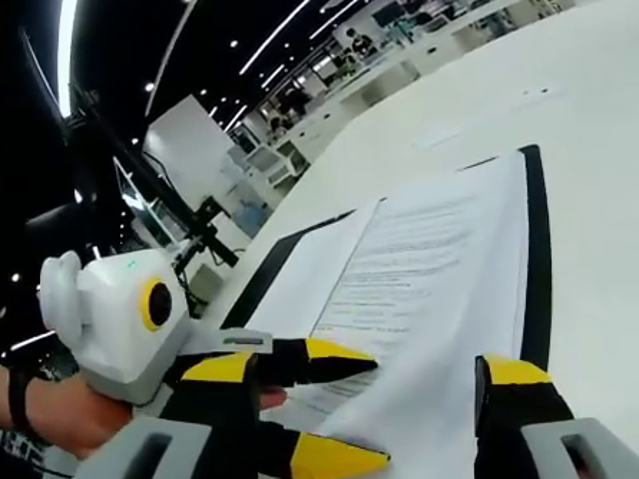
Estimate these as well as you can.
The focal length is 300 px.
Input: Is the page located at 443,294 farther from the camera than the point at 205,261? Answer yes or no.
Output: No
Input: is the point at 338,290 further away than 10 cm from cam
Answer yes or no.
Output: Yes
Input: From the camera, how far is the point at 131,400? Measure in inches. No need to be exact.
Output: 5
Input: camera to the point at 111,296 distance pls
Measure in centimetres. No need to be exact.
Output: 12
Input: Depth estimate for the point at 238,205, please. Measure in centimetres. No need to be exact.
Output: 437
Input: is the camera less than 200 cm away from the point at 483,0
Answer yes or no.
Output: No
